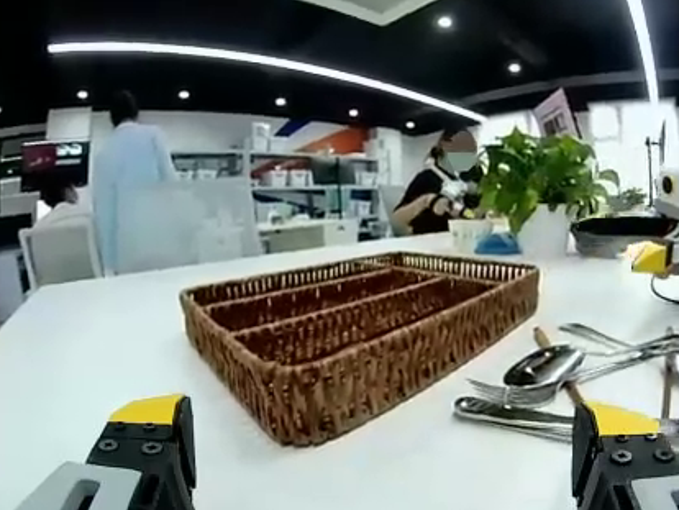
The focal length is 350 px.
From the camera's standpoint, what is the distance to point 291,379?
0.169 meters

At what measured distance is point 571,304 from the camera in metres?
0.366

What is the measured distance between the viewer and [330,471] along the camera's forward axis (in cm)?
15.4

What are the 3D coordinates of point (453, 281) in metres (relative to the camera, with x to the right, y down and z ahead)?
(0.123, 0.029, 0.363)

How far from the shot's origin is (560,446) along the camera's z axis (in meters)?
0.138

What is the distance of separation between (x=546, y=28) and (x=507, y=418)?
12.136 feet

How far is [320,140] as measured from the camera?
510.4 centimetres

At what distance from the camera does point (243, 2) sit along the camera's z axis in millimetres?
2254

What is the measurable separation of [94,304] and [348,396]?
52.4cm

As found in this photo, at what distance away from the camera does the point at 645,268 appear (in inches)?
9.13

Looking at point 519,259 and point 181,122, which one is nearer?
point 519,259

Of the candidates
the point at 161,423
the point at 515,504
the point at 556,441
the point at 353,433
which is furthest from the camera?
the point at 353,433

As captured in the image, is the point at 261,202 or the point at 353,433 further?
the point at 261,202

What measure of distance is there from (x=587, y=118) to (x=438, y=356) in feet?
17.406

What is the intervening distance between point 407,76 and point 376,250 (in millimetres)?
3747

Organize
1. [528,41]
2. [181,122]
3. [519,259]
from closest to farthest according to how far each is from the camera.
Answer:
[519,259]
[528,41]
[181,122]

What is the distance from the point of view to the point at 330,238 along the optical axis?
3.001m

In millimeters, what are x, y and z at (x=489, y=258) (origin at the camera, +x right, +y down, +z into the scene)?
(356, 10, 773)

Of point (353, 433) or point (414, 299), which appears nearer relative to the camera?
point (353, 433)

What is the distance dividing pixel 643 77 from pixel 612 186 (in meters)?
4.106

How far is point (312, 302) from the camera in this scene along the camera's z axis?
0.369 metres

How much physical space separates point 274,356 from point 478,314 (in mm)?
167

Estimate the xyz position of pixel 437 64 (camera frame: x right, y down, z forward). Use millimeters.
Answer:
(1100, -2264, 3556)
